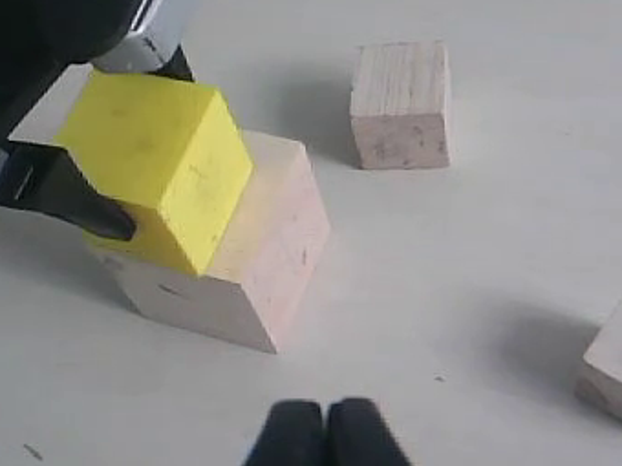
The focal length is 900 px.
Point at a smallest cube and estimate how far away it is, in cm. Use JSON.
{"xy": [399, 105], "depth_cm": 46.6}
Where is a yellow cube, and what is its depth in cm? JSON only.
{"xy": [156, 143], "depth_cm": 36.4}
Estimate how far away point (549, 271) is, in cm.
45.3
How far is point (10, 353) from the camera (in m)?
0.489
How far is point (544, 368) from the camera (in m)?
0.426
